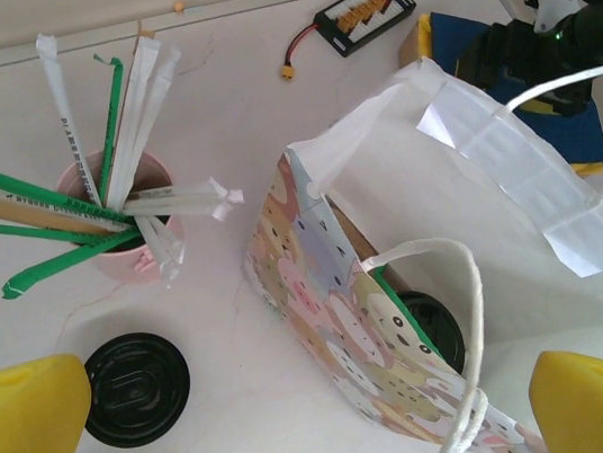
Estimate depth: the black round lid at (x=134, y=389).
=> 384 millimetres
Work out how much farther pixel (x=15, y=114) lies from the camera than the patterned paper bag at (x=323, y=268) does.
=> 220 millimetres
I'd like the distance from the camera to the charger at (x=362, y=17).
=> 581 millimetres
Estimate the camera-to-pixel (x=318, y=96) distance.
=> 550 millimetres
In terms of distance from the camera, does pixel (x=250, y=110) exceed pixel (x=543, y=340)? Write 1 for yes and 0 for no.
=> 1
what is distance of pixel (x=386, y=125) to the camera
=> 324 millimetres
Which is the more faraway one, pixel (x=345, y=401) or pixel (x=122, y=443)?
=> pixel (x=345, y=401)
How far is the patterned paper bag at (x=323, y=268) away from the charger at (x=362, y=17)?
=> 455 millimetres
